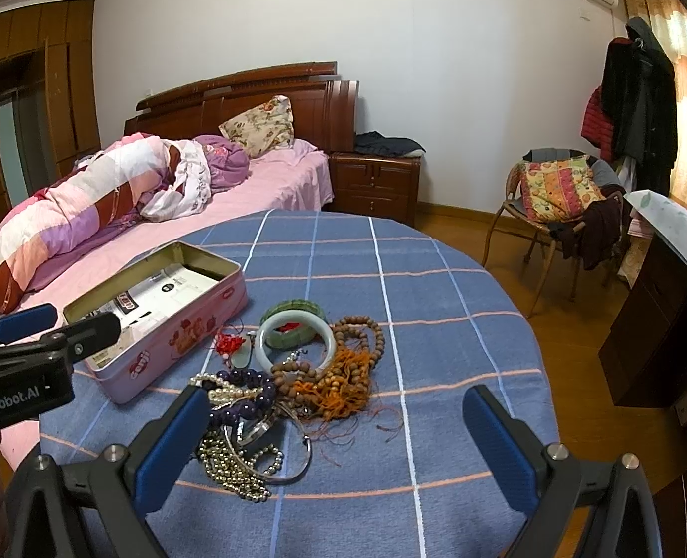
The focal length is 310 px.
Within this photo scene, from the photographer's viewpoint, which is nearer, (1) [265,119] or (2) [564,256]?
(2) [564,256]

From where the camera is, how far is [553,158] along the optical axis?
121.3 cm

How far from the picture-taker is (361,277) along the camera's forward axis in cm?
38.4

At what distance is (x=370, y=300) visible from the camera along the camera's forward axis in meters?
0.348

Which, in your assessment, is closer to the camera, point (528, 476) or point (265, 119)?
point (528, 476)

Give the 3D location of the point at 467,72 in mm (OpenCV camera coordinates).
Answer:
(809, -1355, 1527)

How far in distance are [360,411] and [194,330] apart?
18.0 cm

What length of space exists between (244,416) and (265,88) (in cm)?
207.1

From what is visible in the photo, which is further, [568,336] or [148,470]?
[568,336]

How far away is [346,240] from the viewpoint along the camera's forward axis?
459 millimetres

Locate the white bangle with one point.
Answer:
(295, 340)

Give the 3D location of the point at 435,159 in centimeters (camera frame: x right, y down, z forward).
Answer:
(63.1, -82.6, 192.4)

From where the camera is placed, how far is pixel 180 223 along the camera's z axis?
3.010ft

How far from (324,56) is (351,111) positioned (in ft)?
1.700

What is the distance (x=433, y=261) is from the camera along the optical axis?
408mm

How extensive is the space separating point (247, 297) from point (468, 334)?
247 mm

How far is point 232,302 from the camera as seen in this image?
31.8 centimetres

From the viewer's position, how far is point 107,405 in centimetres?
20.4
